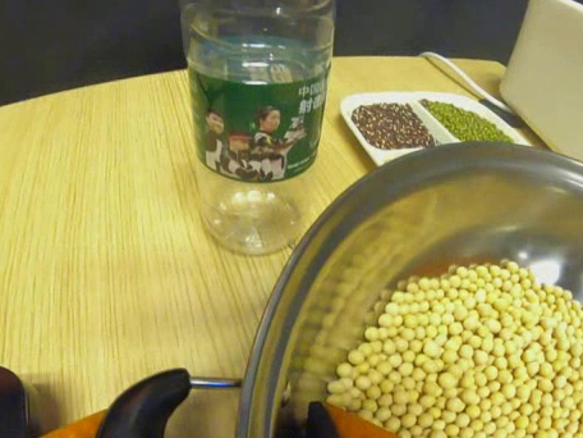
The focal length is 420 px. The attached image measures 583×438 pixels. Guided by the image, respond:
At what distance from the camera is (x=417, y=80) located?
1.383ft

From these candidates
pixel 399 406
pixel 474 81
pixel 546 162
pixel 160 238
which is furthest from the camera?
pixel 474 81

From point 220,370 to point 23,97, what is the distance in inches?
15.64

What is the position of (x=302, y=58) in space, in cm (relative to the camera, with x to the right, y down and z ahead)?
(0.7, -7.1, 14.7)

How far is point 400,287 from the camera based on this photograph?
0.638 feet

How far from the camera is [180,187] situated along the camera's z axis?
27.2cm

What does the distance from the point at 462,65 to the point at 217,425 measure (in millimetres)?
535

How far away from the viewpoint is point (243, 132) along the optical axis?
165mm

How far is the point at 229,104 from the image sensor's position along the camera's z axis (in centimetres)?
15.6

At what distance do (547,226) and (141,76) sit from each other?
1.350 feet

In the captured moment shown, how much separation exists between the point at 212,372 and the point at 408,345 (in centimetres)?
9.6

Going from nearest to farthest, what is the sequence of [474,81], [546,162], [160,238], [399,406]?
1. [399,406]
2. [546,162]
3. [160,238]
4. [474,81]

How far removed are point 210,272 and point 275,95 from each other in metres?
0.122

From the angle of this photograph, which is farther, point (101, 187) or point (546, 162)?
point (101, 187)

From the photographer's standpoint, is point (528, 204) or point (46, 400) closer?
point (46, 400)

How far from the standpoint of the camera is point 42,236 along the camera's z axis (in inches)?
8.97

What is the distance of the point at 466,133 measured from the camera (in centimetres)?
31.9

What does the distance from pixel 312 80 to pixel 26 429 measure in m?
0.190

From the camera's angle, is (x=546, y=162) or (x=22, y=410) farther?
(x=546, y=162)

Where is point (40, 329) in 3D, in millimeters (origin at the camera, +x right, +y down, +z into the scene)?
(-134, 69, 182)

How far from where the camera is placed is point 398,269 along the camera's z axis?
191 mm

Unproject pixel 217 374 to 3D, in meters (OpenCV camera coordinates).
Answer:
(-0.034, 0.087, 0.184)

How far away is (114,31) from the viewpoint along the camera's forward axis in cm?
34.6
